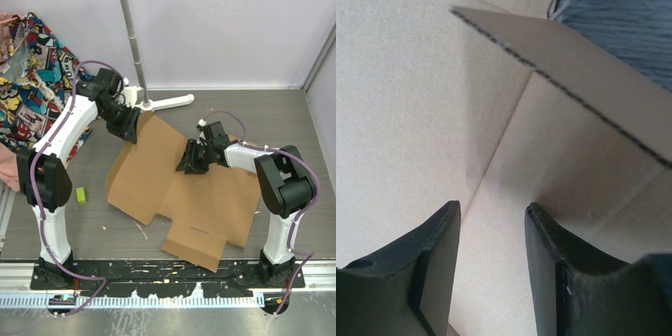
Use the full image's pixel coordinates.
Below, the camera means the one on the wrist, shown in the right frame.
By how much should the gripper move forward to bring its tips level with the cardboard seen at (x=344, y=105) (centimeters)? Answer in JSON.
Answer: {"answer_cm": 7.3}
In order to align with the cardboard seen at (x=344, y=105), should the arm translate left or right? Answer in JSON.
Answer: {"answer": "left"}
